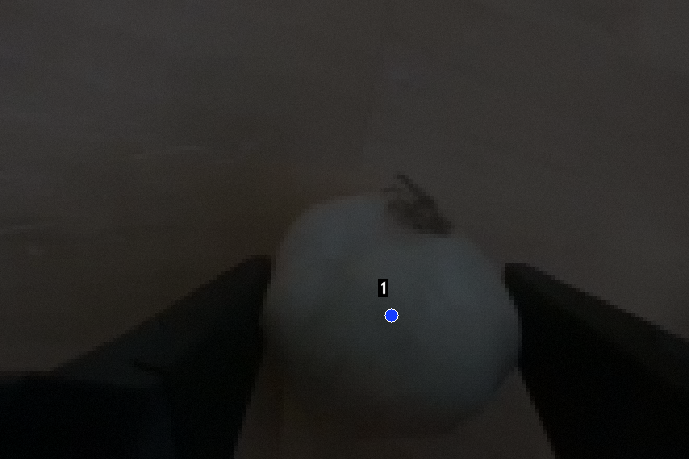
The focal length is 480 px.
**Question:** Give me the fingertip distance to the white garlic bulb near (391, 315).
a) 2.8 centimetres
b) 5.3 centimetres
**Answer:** a

